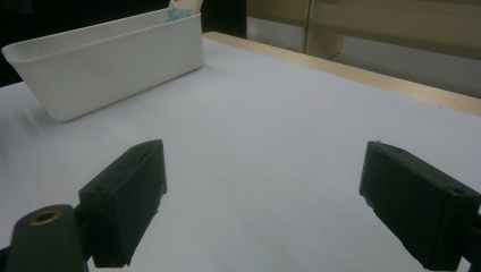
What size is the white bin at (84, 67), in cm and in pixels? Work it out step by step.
True span ≈ 25.4 cm
Edges: (27, 84), (201, 45)
Span in pixels = √((201 - 27)² + (84 - 45)²) = 178 px
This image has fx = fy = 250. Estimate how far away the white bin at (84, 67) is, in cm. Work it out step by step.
Distance = focal length · true span / span in pixels = 250 · 25.4 / 178 = 35.7 cm
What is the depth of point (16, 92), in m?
0.434
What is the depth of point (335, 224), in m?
0.206
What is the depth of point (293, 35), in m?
2.424
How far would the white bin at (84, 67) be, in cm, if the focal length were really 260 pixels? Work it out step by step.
Distance = focal length · true span / span in pixels = 260 · 25.4 / 178 = 37.1 cm
